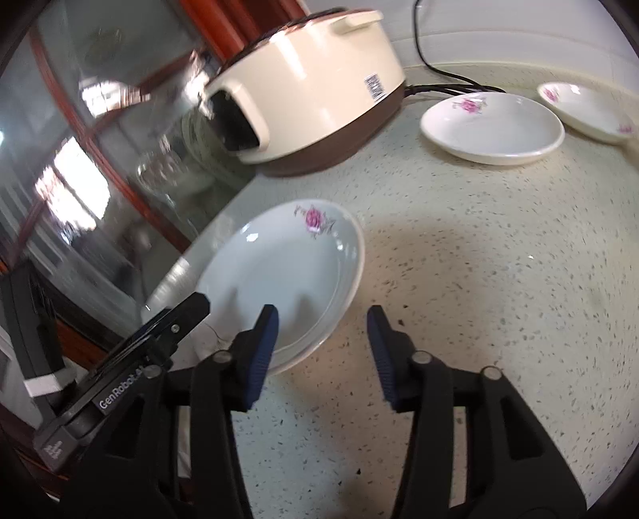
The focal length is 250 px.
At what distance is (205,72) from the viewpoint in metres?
0.356

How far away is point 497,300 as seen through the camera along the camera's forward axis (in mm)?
106

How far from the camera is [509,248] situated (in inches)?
4.65

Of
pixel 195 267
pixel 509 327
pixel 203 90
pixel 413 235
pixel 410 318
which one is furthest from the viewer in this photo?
pixel 195 267

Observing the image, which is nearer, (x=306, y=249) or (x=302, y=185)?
(x=306, y=249)

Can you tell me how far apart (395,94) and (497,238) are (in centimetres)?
22.8

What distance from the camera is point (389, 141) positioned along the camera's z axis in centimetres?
26.0

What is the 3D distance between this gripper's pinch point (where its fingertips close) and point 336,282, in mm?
35

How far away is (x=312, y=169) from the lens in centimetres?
27.8

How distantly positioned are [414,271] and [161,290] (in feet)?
1.067

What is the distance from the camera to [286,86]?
0.192 m

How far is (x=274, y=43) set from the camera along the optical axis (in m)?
0.162

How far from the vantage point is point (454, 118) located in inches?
8.76

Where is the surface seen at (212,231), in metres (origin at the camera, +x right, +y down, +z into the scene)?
(-0.155, -0.024, 0.317)

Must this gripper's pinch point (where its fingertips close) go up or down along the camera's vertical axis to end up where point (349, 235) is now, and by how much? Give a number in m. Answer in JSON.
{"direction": "up", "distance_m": 0.045}

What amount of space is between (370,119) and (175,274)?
32.1 cm

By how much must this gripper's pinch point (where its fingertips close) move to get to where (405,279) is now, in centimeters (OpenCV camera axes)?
(4.9, -1.8, 1.3)

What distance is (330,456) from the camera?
0.091m

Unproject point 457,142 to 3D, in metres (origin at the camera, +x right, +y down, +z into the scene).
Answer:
(0.135, -0.107, 0.204)

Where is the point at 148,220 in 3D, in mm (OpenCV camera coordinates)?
(-328, -52, 372)

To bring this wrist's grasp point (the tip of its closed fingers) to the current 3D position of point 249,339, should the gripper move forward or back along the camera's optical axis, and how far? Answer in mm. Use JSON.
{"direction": "back", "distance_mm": 40}

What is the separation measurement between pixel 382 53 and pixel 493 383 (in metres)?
0.327

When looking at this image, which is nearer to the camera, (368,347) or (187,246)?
(368,347)

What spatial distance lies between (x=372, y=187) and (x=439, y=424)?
0.653ft

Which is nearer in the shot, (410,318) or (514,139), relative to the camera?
(410,318)

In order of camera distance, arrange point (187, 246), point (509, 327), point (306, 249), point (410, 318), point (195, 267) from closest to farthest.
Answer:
point (509, 327)
point (410, 318)
point (306, 249)
point (195, 267)
point (187, 246)

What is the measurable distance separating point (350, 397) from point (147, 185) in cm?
47.2
